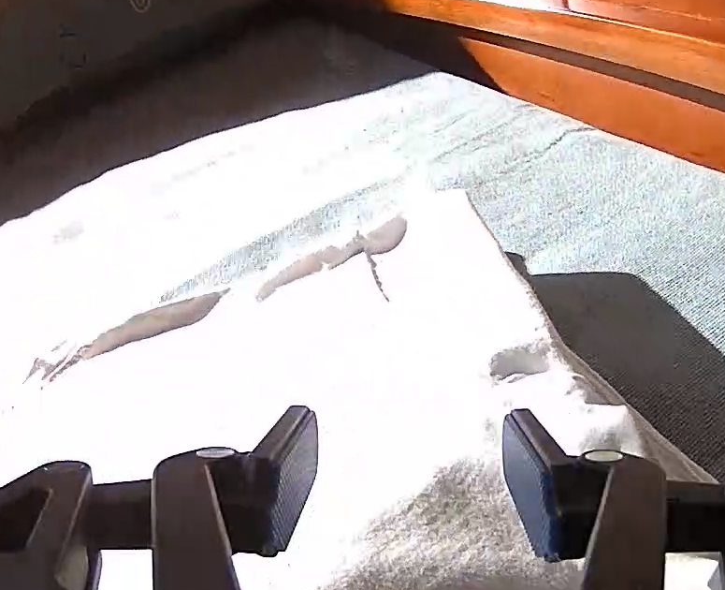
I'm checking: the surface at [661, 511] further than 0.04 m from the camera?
yes
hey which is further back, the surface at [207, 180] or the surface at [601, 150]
Probably the surface at [207, 180].
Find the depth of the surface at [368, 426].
Somewhere near 0.212 m.
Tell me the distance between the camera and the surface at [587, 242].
It's roughly 0.291 m from the lens.
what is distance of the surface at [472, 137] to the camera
Approximately 0.401 m.
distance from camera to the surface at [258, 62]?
It's about 0.656 m away.
